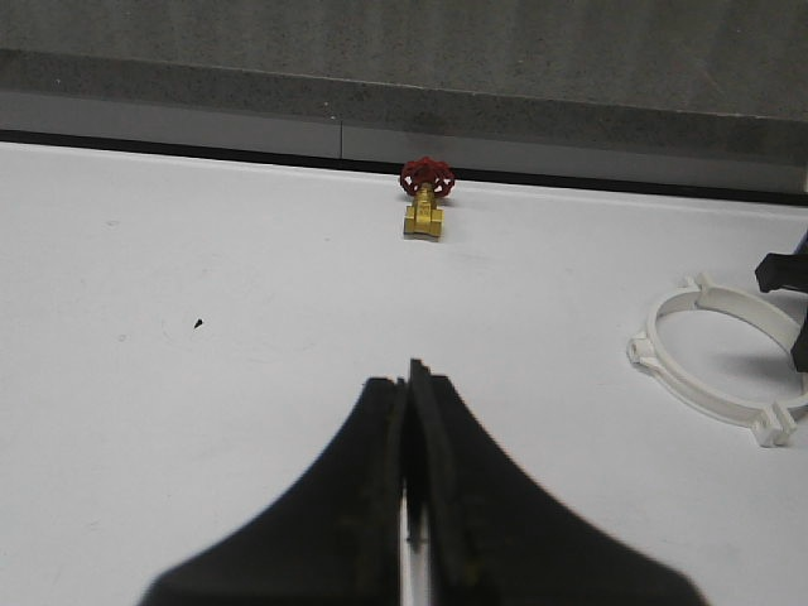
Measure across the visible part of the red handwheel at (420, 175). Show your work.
Actual size ~ 5.0 cm
Opposite edges: (401, 174), (454, 179)
Apparent size = sqrt((454 - 401)**2 + (179 - 174)**2) = 53 px
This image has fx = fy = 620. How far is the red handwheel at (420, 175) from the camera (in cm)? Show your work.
Distance = focal length * actual size / apparent size = 620 * 5.0 / 53 = 58.5 cm
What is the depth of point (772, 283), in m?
0.418
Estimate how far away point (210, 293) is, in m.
0.480
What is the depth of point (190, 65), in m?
0.563
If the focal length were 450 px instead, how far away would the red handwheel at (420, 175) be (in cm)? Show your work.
Distance = focal length * actual size / apparent size = 450 * 5.0 / 53 = 42.5 cm
